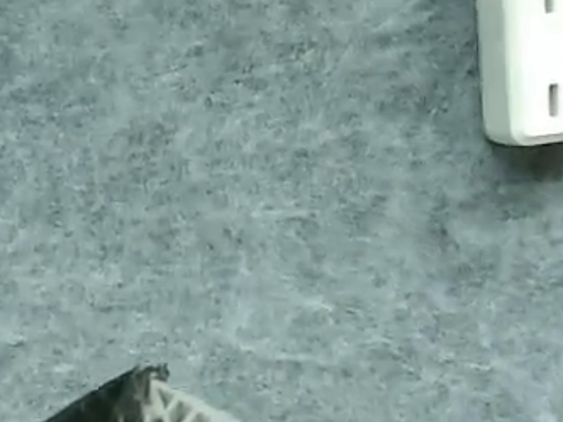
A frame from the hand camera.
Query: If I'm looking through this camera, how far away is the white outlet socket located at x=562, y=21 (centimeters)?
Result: about 17.4 cm
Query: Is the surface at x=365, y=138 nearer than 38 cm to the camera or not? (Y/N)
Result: Y
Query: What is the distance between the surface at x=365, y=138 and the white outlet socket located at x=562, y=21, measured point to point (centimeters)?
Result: about 4.8 cm
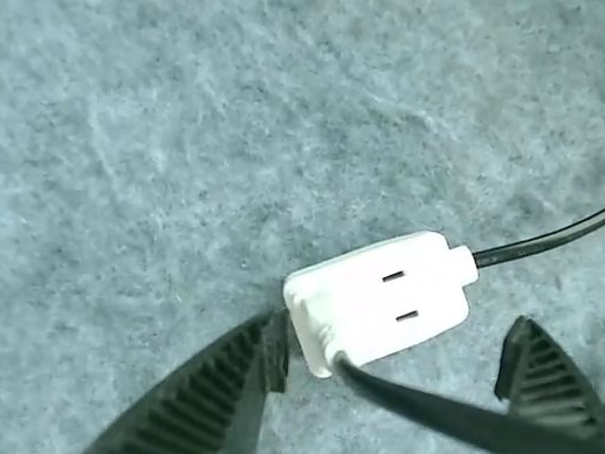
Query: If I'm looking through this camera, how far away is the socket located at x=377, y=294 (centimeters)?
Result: about 14.7 cm
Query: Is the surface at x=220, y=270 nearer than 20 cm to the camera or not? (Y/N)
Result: Y
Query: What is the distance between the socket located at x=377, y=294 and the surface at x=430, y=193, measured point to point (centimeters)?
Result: about 4.3 cm
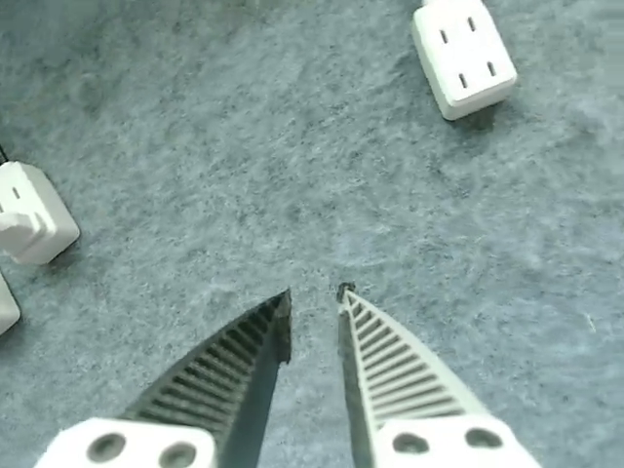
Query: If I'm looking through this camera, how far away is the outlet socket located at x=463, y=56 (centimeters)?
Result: about 18.3 cm
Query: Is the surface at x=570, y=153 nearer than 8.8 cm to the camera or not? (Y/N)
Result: N
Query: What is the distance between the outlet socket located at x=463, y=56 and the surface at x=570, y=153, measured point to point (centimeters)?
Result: about 6.2 cm
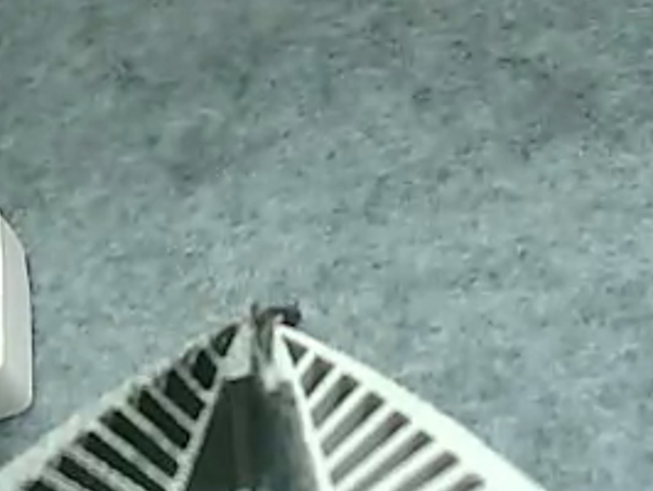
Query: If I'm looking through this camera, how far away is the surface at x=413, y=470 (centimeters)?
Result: about 10.2 cm
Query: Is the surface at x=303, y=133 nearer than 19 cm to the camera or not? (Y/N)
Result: N
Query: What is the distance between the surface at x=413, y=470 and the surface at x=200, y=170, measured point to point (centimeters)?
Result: about 18.8 cm
